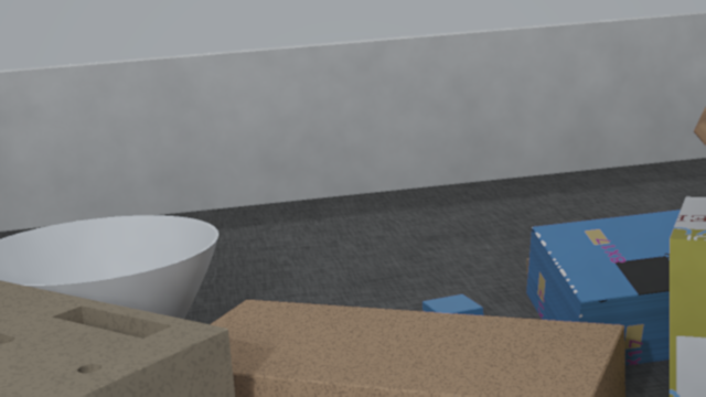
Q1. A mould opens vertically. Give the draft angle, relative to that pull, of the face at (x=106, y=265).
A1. 29 deg.

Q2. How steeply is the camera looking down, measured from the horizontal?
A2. 13 deg.

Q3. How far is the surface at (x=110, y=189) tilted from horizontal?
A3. 90 deg.

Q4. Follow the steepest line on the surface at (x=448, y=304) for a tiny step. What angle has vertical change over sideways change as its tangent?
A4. 0 deg.

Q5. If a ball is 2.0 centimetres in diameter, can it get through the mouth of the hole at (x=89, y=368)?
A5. Nope.

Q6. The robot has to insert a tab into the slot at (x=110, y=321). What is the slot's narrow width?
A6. 1.7 centimetres.

